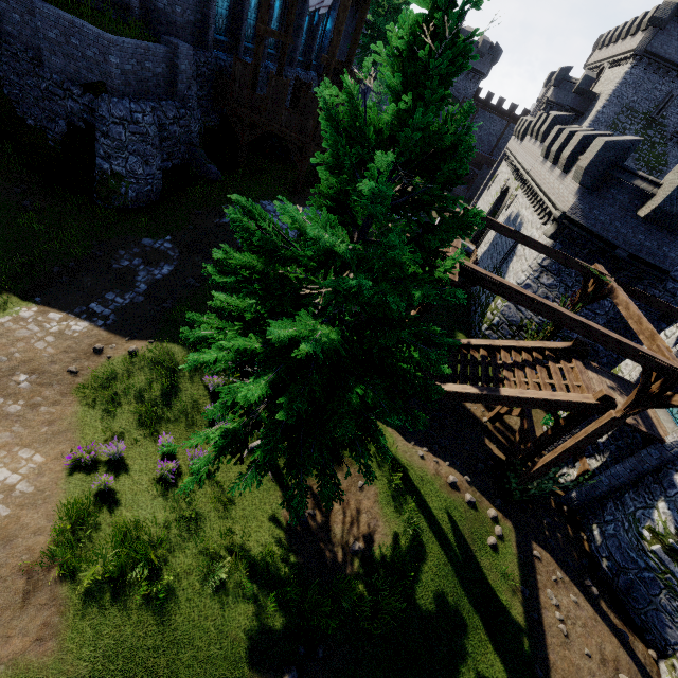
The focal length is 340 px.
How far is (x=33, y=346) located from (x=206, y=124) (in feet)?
49.1

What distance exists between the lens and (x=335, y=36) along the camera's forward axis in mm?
15898

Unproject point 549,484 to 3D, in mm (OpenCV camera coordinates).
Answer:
(6964, 4824, 11227)

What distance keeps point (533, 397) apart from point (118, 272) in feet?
52.5

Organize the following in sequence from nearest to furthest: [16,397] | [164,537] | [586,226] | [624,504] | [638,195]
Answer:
[164,537]
[16,397]
[624,504]
[638,195]
[586,226]

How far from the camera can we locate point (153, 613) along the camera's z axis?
22.8 feet

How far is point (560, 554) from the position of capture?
1136 centimetres

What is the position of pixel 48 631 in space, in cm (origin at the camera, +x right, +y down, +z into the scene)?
(-544, 548, 634)

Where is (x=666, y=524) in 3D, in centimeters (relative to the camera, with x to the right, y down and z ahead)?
(986, 559, 1020)

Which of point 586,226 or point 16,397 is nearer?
point 16,397

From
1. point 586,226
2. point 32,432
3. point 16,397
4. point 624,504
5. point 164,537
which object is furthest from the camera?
point 586,226

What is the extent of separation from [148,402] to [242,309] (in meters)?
5.57

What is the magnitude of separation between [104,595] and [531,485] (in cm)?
1226

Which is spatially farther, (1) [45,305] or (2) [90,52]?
(2) [90,52]

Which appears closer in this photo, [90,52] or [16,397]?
[16,397]

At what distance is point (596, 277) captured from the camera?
41.5 ft

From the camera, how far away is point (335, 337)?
5141mm

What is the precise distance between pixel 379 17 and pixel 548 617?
44917 millimetres

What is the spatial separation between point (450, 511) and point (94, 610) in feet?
30.4

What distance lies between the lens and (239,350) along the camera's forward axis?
606 centimetres

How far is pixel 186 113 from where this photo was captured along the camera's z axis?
17141mm

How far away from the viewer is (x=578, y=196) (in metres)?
15.9

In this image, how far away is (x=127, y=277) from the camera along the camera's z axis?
13461mm
